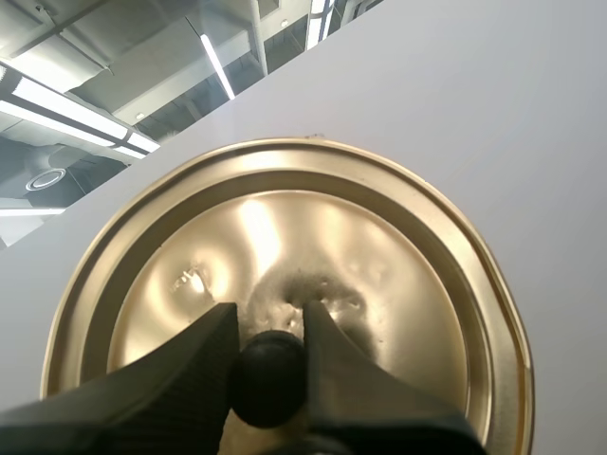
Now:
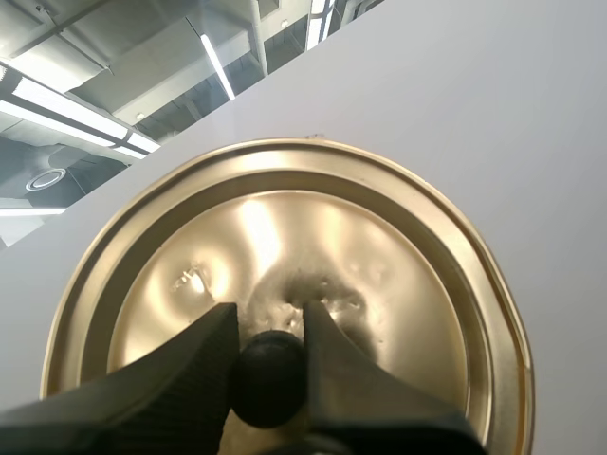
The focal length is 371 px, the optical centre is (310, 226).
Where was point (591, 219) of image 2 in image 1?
[593, 218]
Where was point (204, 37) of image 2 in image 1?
[204, 37]
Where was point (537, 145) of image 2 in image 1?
[538, 144]
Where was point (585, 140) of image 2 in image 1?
[587, 139]
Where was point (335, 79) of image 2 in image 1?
[335, 78]
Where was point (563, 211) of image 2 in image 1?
[565, 211]
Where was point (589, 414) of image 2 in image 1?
[591, 415]
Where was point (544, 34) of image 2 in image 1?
[545, 33]
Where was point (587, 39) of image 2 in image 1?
[588, 38]
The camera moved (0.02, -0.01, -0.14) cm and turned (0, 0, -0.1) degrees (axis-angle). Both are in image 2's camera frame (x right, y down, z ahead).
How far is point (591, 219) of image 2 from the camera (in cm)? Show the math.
In image 1: (593, 218)
Lens distortion: small
With the camera's turn undone = (593, 218) rotated by (0, 0, 0.1) degrees = (593, 218)
Parallax in x = 593 - 591 = 2 px, too small to triangulate
Estimated depth: about 30.6 cm
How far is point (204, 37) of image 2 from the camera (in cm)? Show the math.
In image 1: (204, 37)
Lens distortion: small
With the camera's turn undone = (204, 37) rotated by (0, 0, 0.1) degrees = (204, 37)
Parallax in x = 204 - 204 = 0 px, too small to triangulate
Estimated depth: about 176.6 cm
